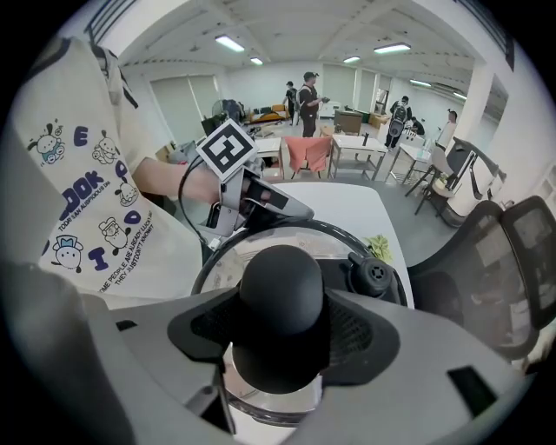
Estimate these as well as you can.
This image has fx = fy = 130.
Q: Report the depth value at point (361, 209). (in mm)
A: 461 mm.
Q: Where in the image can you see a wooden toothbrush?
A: I can't spot any wooden toothbrush.
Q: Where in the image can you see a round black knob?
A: (281, 283)
